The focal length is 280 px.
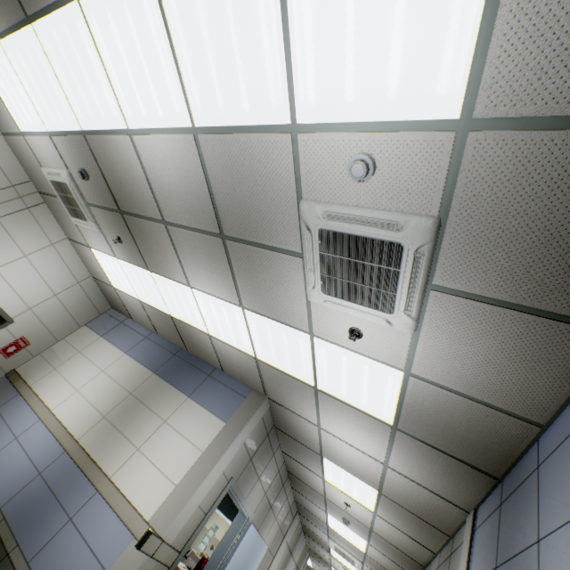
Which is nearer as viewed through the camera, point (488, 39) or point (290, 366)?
point (488, 39)

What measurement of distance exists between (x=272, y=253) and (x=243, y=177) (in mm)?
720

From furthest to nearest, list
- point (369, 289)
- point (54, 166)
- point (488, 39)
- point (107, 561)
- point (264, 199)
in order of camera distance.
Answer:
point (54, 166), point (107, 561), point (264, 199), point (369, 289), point (488, 39)

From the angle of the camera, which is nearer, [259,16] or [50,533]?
[259,16]

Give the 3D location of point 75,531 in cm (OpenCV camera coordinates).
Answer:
(-265, 311, 360)

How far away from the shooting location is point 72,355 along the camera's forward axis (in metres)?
6.09

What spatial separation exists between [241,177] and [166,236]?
1755mm

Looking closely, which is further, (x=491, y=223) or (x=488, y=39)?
(x=491, y=223)

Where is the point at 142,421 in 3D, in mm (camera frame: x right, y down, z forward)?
(-2336, 2249, 4688)

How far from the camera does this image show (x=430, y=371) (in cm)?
244

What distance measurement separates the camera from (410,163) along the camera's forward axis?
5.38ft

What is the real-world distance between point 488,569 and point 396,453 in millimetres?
1190

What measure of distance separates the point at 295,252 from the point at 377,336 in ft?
3.45

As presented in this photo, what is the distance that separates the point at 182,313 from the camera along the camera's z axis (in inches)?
191

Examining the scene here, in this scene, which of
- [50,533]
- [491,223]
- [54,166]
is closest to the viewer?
[491,223]

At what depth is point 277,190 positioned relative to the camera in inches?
89.6

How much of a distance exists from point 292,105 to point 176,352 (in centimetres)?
524

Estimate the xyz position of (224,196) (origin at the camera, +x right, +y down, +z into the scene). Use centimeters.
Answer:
(-56, -83, 265)

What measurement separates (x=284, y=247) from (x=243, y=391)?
328 centimetres

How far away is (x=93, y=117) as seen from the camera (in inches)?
123

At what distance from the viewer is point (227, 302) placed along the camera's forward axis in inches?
148

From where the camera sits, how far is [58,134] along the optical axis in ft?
12.5

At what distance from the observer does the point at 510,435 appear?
2328mm
